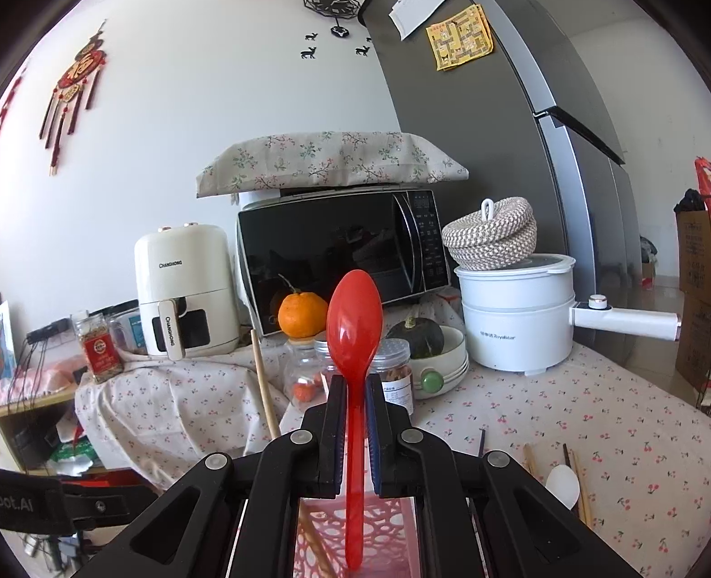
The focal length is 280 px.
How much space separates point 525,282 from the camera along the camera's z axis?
1.158ft

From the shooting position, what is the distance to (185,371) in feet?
1.51

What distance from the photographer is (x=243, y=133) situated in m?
0.77

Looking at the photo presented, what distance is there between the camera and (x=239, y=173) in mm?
433

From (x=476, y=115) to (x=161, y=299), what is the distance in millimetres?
889

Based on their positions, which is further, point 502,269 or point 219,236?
point 219,236

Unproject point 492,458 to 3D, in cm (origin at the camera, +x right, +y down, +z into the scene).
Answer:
(3.8, 4.5, 5.9)

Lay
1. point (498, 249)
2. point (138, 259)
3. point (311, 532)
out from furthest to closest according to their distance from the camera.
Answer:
point (138, 259) > point (498, 249) > point (311, 532)

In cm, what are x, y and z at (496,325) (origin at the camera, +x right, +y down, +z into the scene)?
(22.3, 5.4, 39.7)

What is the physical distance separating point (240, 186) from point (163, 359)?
1.250ft

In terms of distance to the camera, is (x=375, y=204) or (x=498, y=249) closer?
(x=498, y=249)

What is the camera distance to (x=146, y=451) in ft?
1.26

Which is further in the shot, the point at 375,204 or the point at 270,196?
the point at 375,204

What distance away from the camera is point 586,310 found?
32.7cm

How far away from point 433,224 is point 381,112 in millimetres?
611

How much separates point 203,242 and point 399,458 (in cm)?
58.3

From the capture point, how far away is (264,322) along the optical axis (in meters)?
0.50

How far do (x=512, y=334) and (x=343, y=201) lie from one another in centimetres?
40.1

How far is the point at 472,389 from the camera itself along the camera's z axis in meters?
0.40

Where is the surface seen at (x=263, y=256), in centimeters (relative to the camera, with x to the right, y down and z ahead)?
(-17.0, -6.3, 49.4)

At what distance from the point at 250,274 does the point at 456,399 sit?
0.41 m

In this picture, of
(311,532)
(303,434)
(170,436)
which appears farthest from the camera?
(170,436)

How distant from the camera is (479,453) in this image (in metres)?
0.25
